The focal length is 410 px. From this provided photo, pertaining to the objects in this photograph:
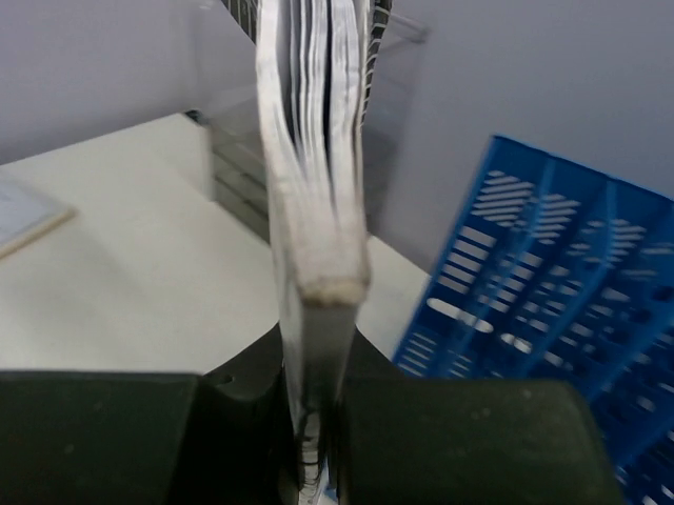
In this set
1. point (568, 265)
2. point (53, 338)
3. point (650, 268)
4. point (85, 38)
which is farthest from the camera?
point (85, 38)

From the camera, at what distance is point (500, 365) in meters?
0.448

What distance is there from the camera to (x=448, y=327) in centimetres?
52.1

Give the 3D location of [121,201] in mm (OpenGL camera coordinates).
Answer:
(-363, 96, -689)

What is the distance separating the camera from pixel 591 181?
0.358 m

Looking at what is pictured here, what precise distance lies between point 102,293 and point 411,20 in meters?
0.534

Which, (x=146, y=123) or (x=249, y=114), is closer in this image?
(x=249, y=114)

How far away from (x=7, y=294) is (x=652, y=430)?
0.727 meters

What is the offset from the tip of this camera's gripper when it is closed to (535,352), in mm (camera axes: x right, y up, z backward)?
(178, -65, -206)

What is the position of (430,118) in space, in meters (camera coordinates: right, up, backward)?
(0.123, 0.186, -0.544)

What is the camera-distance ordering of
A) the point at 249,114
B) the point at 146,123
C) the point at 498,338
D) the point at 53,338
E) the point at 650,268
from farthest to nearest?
1. the point at 146,123
2. the point at 249,114
3. the point at 53,338
4. the point at 498,338
5. the point at 650,268

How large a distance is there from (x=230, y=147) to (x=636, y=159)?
502 millimetres

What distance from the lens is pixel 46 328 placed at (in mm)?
510

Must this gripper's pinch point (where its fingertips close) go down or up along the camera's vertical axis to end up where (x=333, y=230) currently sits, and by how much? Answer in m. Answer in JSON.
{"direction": "up", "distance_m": 0.020}

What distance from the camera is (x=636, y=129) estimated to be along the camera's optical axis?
0.395m

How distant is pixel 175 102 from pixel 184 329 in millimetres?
619

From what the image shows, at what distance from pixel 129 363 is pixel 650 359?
54.1 centimetres

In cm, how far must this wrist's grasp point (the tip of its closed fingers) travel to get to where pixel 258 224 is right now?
52.4

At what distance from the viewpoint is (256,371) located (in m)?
0.080

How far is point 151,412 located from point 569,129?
503 millimetres

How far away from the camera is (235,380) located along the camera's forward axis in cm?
7.4

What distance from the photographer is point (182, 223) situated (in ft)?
2.201

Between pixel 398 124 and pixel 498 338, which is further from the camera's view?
pixel 398 124

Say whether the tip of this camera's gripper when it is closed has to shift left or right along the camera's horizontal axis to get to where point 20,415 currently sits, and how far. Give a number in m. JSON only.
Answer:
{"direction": "left", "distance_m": 0.019}

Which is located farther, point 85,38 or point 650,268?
point 85,38

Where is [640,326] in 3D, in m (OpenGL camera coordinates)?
(0.233, -0.052, -0.314)

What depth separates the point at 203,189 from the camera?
73.8 cm
